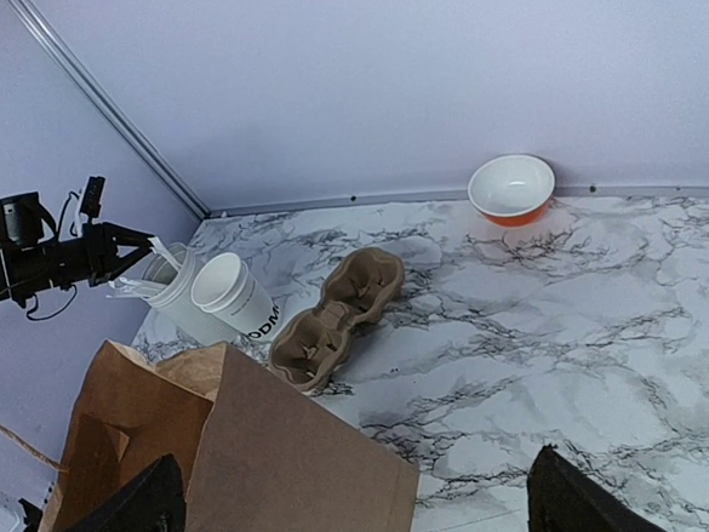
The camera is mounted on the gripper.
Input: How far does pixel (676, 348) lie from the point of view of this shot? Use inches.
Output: Roughly 13.6 in.
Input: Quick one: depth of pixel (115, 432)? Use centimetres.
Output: Roughly 23.6 cm.
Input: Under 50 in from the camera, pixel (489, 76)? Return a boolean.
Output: true
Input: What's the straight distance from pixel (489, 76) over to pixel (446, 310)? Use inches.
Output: Roughly 11.8 in.
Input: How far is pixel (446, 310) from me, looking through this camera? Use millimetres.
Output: 512 mm from the camera.
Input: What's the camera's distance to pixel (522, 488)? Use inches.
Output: 13.5 in from the camera.
